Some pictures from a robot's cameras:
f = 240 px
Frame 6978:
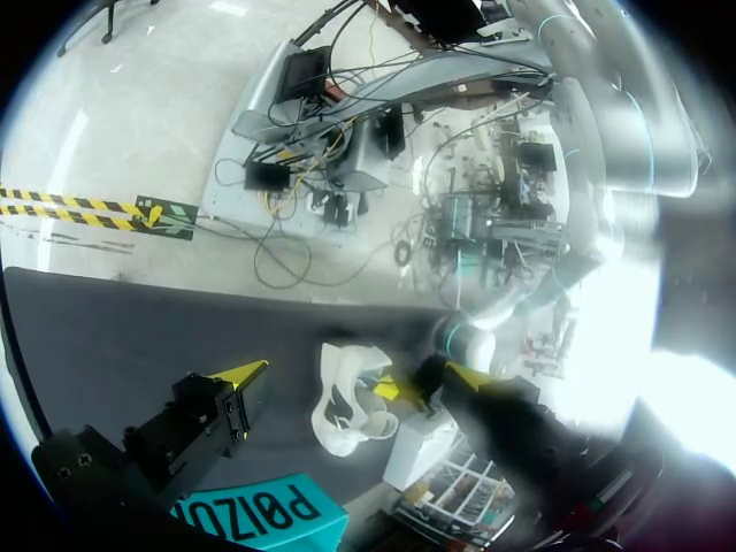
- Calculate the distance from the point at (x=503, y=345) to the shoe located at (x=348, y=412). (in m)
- 1.77 m
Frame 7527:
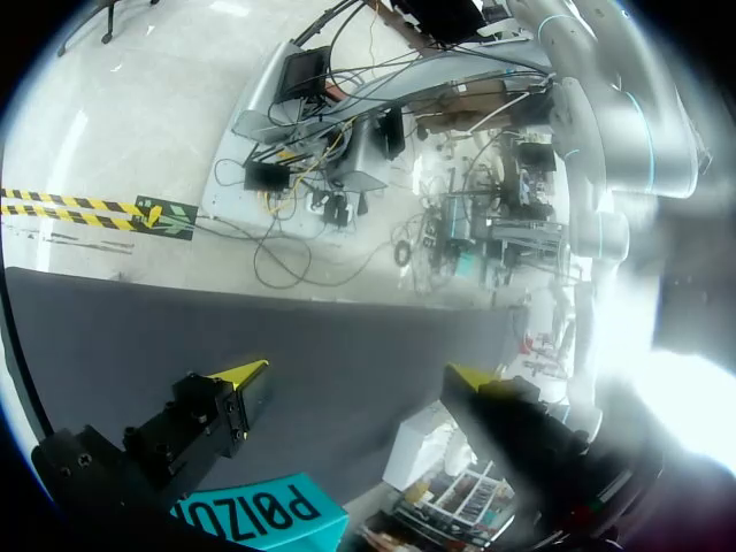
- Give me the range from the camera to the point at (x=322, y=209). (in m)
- 1.12 m
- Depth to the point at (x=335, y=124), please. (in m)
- 0.86 m
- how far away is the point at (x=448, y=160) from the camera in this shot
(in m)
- 2.24 m
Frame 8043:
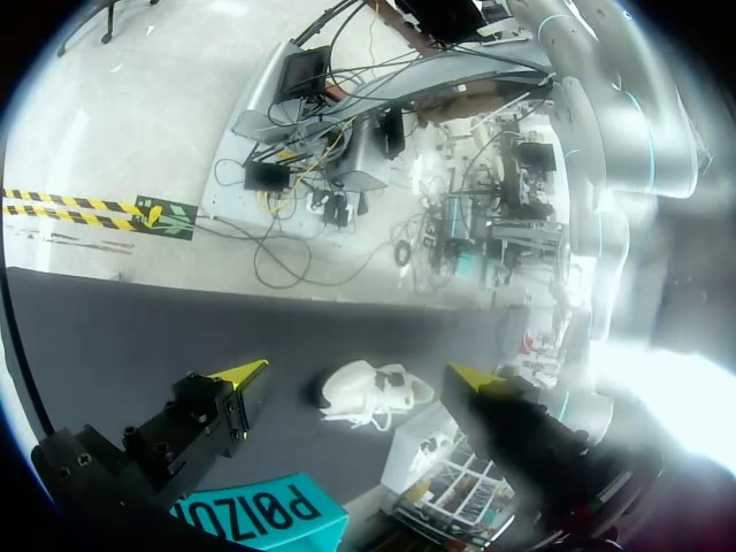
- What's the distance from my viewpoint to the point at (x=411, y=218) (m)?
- 1.86 m
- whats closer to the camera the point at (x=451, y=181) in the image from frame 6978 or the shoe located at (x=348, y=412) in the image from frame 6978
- the shoe located at (x=348, y=412) in the image from frame 6978
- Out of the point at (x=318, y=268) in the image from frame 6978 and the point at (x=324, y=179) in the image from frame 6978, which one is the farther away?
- the point at (x=318, y=268) in the image from frame 6978
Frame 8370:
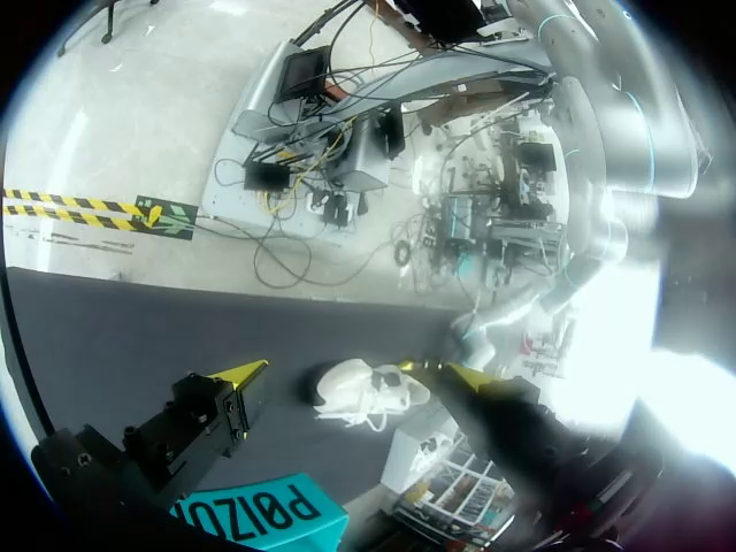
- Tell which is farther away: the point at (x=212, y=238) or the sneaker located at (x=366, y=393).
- the point at (x=212, y=238)
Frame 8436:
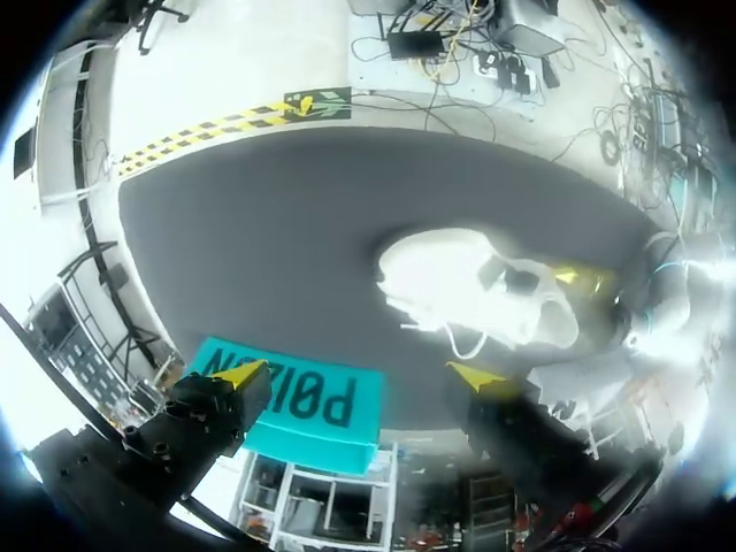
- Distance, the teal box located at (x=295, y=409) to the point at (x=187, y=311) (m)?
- 0.32 m
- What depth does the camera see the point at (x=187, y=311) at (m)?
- 0.44 m
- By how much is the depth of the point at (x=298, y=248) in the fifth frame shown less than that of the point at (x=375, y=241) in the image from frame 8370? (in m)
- 1.26 m
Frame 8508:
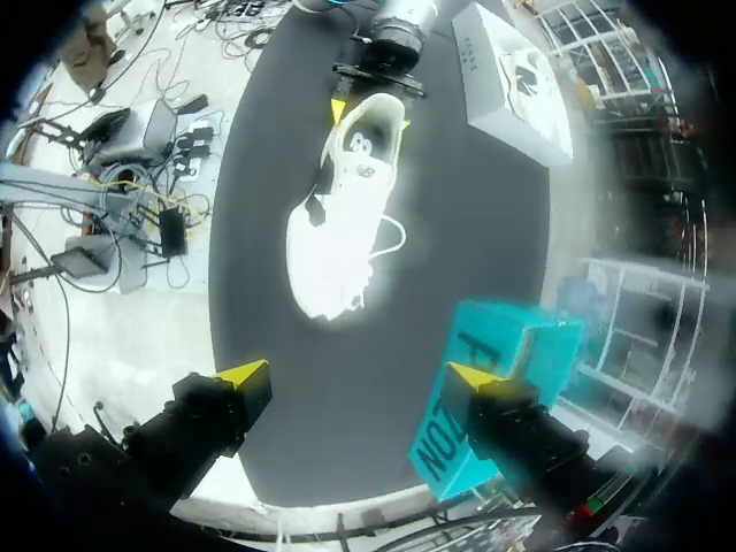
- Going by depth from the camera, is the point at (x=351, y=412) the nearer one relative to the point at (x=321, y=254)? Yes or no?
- no
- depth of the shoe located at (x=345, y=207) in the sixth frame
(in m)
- 0.24 m
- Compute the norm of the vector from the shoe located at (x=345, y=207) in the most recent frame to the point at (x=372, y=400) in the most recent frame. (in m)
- 0.33 m
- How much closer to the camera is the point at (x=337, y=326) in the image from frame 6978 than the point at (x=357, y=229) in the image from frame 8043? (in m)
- 1.02 m
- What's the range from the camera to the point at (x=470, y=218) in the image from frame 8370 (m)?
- 1.95 m
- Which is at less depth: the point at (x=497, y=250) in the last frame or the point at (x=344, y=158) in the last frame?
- the point at (x=344, y=158) in the last frame
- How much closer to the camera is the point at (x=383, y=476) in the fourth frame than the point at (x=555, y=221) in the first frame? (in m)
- 1.09 m
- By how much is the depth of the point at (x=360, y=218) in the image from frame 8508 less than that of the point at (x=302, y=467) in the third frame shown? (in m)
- 0.17 m
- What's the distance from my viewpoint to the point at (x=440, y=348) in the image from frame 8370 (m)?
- 0.79 m
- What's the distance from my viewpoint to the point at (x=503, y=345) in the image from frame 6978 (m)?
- 1.66 m
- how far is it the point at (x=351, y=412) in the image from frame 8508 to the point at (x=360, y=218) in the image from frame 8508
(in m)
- 0.34 m
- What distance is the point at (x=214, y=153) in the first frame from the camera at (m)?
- 0.82 m
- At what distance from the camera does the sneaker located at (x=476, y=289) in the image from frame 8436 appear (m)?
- 0.24 m
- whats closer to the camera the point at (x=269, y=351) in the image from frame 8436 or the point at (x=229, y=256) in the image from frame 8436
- the point at (x=229, y=256) in the image from frame 8436
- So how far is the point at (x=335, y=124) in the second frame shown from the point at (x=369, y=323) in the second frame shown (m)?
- 0.83 m
